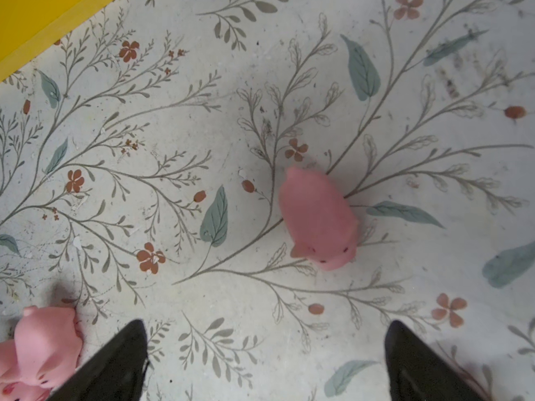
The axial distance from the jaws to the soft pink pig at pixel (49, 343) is 1.7 in.
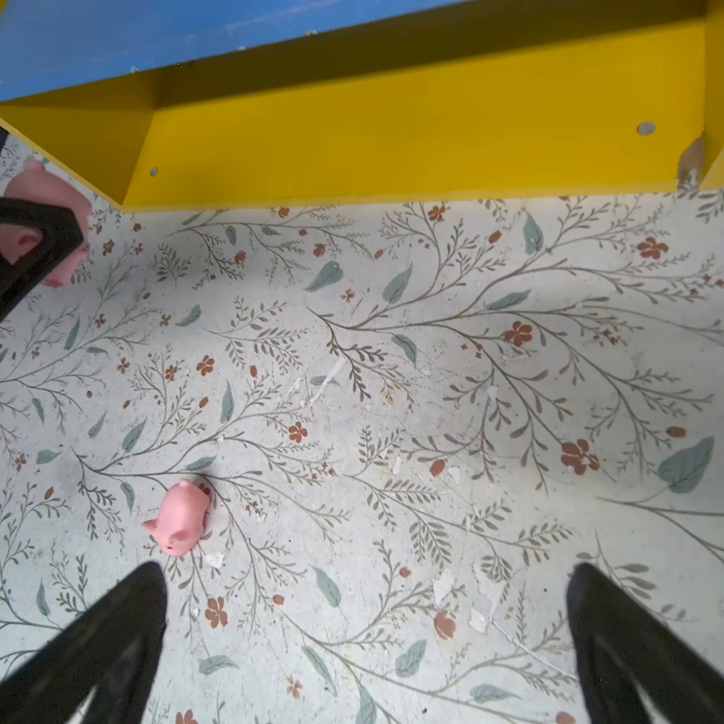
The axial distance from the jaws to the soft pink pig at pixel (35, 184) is 5.2 in.
